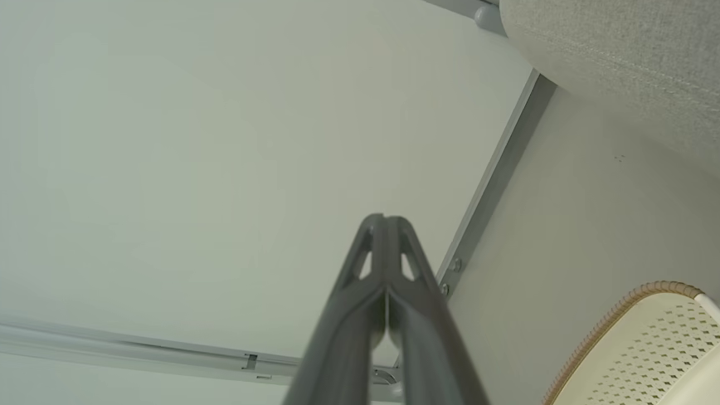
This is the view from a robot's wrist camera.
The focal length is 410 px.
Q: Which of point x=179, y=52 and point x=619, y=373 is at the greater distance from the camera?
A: The farther one is point x=179, y=52.
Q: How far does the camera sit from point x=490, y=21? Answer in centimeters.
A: 74.7 cm, roughly.
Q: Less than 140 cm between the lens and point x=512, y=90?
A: yes
